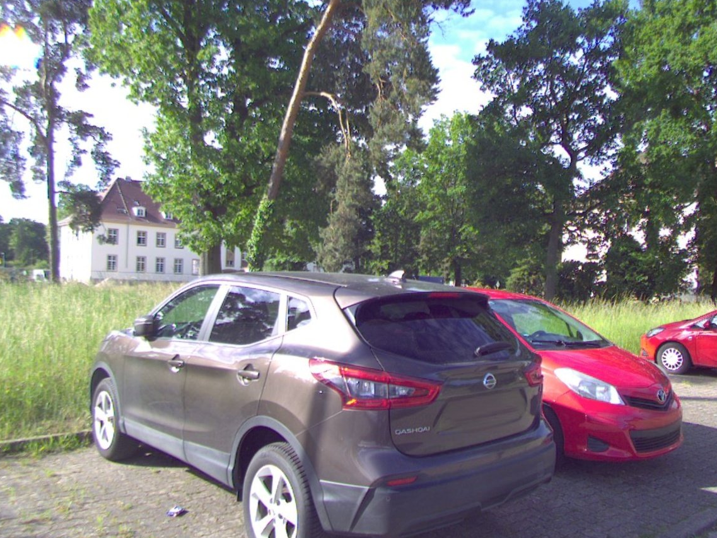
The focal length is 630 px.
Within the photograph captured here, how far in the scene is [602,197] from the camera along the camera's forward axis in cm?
3149

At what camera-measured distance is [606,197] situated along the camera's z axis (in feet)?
104

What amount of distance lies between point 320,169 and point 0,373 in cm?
2174

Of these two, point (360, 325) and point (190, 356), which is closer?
point (360, 325)

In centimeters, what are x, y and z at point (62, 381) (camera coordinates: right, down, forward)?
(-307, 113, 655)

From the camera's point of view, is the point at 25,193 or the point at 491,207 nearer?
the point at 491,207

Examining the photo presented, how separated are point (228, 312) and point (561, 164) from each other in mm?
31422

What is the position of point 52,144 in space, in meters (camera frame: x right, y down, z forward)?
(-19.86, -7.75, 41.32)

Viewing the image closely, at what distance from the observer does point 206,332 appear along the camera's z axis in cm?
408

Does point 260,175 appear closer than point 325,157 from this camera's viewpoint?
No

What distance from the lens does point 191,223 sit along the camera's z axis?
3018 centimetres

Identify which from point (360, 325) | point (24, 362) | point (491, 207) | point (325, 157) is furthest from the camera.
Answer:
point (491, 207)

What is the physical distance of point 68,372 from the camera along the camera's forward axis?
6525 millimetres

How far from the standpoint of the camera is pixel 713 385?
10.1m

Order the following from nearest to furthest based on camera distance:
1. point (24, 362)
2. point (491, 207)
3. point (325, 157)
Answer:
point (24, 362) < point (325, 157) < point (491, 207)

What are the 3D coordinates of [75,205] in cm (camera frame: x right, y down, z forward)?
(-1838, -391, 4124)

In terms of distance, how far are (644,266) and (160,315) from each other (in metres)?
59.1

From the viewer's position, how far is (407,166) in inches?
2193

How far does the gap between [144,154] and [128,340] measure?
29.6 m

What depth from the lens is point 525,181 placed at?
105 ft

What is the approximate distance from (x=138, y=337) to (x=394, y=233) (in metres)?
53.5

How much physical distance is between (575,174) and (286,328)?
37617 mm

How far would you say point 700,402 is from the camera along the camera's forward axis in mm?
8621
